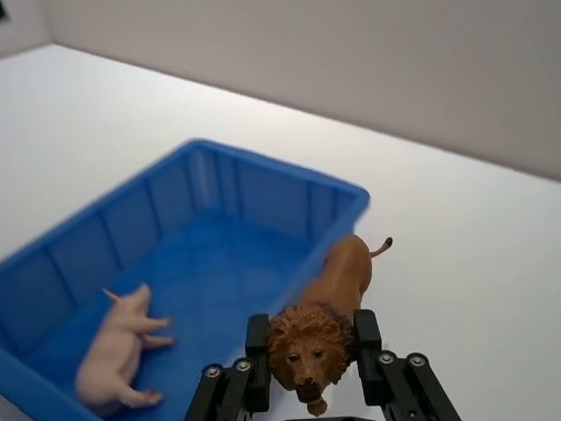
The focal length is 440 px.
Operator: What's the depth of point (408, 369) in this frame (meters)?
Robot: roughly 0.141 meters
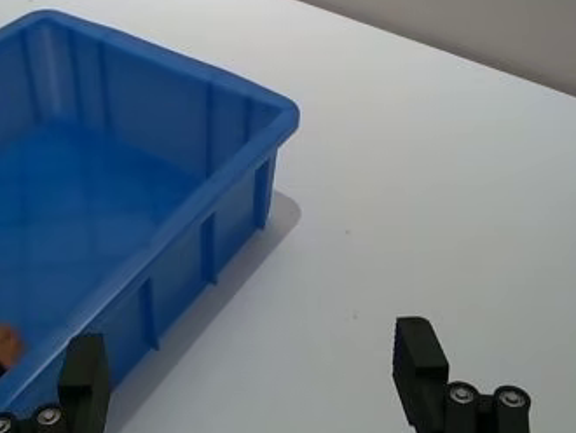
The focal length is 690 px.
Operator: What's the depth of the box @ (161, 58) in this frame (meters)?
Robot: roughly 0.361 meters
